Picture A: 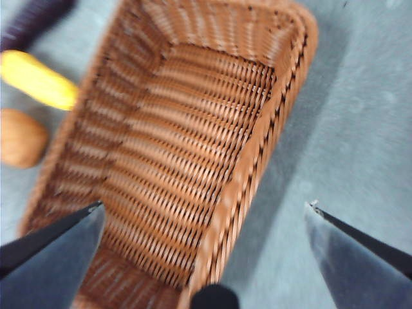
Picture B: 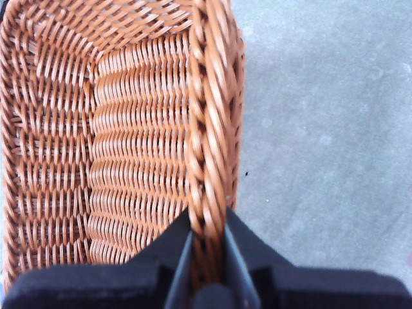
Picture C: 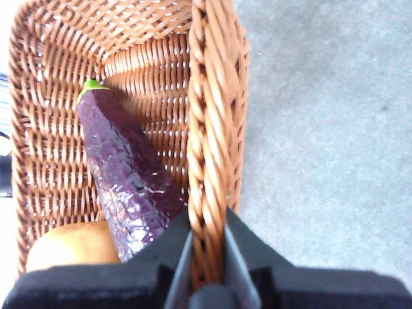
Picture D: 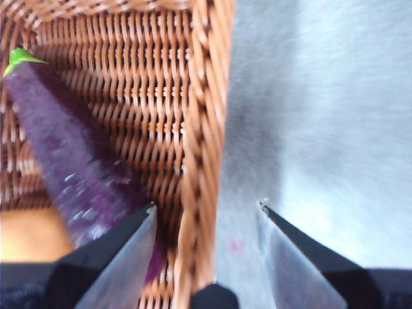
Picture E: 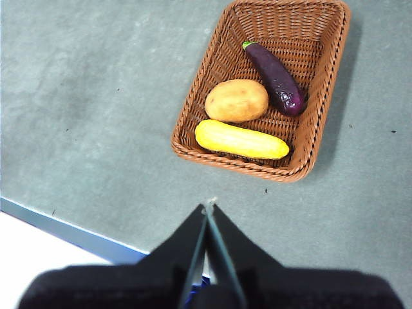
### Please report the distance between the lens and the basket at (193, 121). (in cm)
around 42.5 centimetres

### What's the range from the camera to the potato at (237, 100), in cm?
around 39.2 centimetres

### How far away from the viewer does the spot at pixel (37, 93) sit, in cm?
around 61.0 centimetres

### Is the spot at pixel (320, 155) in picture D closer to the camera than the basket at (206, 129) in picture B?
no

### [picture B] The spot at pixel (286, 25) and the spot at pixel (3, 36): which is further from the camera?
the spot at pixel (286, 25)

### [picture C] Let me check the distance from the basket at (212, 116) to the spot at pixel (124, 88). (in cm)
around 14.6 centimetres

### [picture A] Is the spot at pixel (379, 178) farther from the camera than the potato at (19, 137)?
no

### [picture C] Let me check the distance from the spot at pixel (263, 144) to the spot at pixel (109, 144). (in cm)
around 14.0 centimetres

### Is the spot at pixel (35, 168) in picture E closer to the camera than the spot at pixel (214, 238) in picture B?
no

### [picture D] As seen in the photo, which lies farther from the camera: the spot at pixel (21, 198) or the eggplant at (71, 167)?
the spot at pixel (21, 198)

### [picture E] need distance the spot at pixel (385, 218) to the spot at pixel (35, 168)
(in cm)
around 55.9 centimetres

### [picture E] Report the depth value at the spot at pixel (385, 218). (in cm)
around 34.9 centimetres

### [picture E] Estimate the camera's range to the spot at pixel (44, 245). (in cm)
around 46.1 centimetres

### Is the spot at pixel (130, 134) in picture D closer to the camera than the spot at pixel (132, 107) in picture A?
yes

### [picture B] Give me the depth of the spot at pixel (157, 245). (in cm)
around 9.1 centimetres

